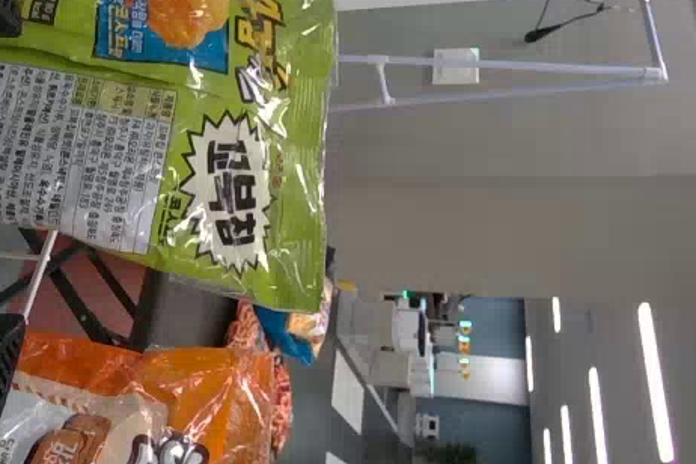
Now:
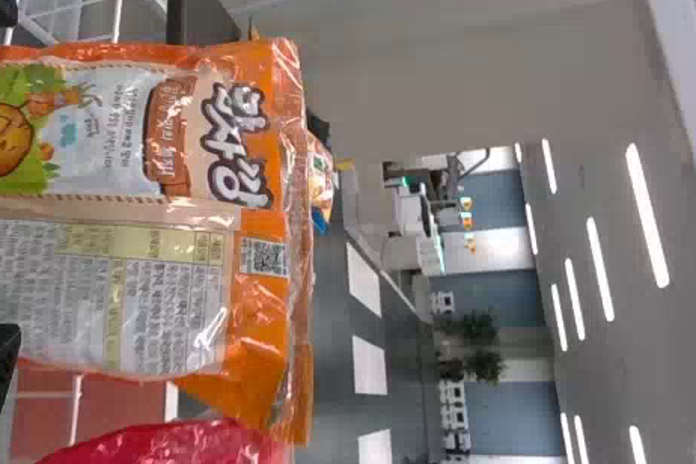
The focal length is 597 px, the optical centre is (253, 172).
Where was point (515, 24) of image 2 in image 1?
[545, 183]
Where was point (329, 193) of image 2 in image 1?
[322, 328]
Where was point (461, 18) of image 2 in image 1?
[489, 166]
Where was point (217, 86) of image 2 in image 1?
[140, 442]
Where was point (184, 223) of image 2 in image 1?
out of view
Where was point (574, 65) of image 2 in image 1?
[601, 232]
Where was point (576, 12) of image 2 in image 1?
[610, 182]
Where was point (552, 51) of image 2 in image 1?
[579, 215]
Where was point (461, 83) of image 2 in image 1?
[480, 229]
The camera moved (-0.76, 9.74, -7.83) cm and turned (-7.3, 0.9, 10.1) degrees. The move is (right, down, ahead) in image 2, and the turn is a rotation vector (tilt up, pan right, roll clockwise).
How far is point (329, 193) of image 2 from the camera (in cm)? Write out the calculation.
Match in image 1: (322, 328)
Lens distortion: small
With the camera's turn undone = (322, 328) rotated by (7.3, -0.9, -10.1) degrees = (330, 236)
Shift in y = 236 − 193 = 43 px
Pixels from centre = 236 − 172 = 64 px
Depth = (focal length × move down − pixels from centre × move ahead) / shift = (597 × 9.74 − 64 × (-7.83)) / 43 = (5814.78 − (-501.12)) / 43 = 6315.9 / 43 = 146.9 cm
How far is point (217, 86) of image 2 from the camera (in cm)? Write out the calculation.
Match in image 1: (140, 442)
Lens distortion: small
With the camera's turn undone = (140, 442) rotated by (7.3, -0.9, -10.1) degrees = (176, 371)
Shift in y = 371 − 86 = 285 px
Pixels from centre = 371 − 172 = 199 px
Depth = (focal length × move down − pixels from centre × move ahead) / shift = (597 × 9.74 − 199 × (-7.83)) / 285 = (5814.78 − (-1558.17)) / 285 = 7372.95 / 285 = 25.9 cm
